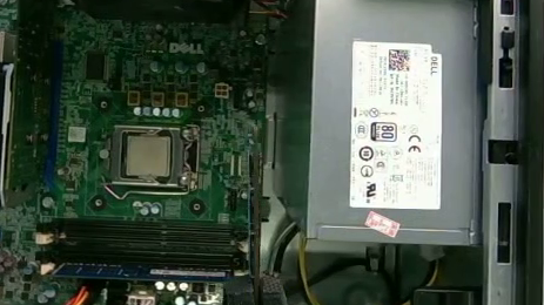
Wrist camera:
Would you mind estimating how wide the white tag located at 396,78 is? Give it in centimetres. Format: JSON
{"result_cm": 4.2}

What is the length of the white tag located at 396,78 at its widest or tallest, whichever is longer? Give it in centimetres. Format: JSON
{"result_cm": 7.7}

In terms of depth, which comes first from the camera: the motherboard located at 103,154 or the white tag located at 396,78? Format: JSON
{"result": "white tag"}

